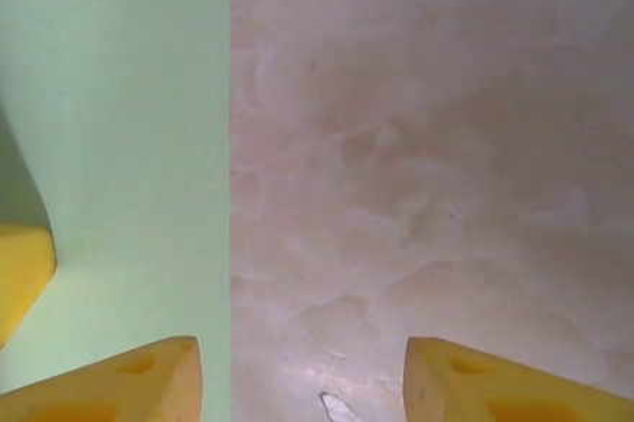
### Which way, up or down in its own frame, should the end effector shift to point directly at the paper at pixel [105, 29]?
up

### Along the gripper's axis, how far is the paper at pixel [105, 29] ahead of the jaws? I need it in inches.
approximately 4.1 inches

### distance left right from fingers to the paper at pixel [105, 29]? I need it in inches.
2.4 inches to the left

